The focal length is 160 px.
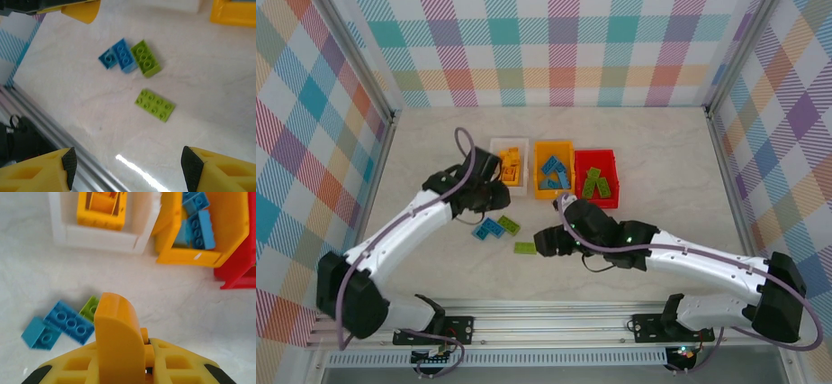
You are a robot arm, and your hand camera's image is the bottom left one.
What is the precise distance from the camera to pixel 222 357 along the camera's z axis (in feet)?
1.002

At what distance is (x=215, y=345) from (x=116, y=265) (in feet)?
0.804

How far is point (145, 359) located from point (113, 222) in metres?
0.191

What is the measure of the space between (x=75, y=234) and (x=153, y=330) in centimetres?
19.0

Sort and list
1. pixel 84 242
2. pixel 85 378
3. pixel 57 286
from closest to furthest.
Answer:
1. pixel 85 378
2. pixel 84 242
3. pixel 57 286

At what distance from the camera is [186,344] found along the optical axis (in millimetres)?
283

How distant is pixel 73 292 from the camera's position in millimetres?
231

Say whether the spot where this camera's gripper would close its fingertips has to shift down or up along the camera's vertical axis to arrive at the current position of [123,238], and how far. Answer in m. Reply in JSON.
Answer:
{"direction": "up", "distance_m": 0.101}

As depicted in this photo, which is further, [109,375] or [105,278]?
[105,278]

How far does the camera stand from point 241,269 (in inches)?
9.37

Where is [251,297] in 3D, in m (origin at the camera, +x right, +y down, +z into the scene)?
(0.265, 0.019, 0.327)

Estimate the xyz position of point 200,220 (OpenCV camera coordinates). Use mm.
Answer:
(122, -111, 252)

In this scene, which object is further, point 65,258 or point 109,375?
point 65,258

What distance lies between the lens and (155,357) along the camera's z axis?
66 millimetres

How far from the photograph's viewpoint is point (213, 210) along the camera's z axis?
26.3 cm

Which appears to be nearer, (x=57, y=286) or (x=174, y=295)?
(x=57, y=286)

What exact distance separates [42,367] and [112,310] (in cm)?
3.5

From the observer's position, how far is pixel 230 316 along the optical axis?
1.023ft

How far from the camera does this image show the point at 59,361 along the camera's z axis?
0.064m

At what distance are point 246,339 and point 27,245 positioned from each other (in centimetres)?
43.5

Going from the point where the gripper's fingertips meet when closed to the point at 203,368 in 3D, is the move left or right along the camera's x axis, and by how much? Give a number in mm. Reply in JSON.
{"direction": "right", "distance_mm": 28}

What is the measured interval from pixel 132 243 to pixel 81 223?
0.076m

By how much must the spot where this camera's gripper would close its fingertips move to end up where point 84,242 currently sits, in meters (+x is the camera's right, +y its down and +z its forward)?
(-0.054, -0.095, 0.109)

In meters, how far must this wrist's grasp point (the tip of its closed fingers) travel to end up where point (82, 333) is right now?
0.137

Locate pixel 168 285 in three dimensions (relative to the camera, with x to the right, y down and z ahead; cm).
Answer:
(7.4, -0.5, 27.4)

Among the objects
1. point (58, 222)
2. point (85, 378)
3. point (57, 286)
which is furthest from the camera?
point (57, 286)

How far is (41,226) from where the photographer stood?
21.9 cm
